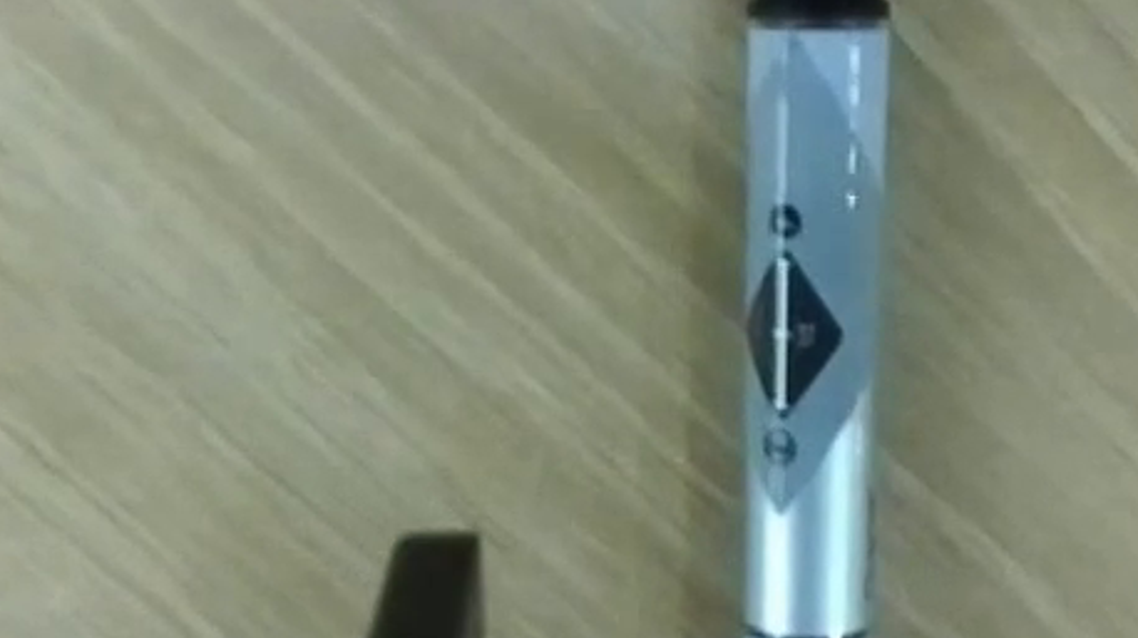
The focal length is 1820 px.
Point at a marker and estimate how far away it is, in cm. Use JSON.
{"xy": [816, 40], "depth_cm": 20.1}
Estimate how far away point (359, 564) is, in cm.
22.8
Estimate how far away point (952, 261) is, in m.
0.220
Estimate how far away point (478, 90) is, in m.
0.214
